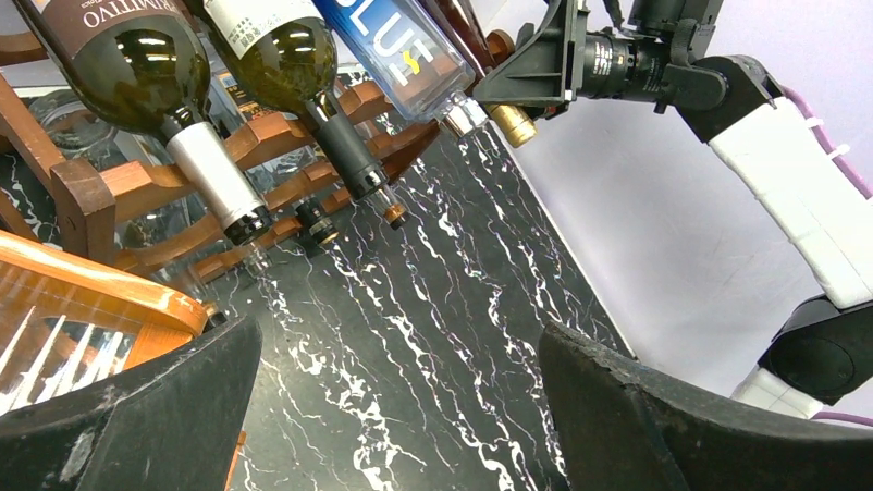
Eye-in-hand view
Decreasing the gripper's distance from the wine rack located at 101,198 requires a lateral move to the left.
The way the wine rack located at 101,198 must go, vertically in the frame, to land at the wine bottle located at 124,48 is up.
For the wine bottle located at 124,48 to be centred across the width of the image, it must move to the right.
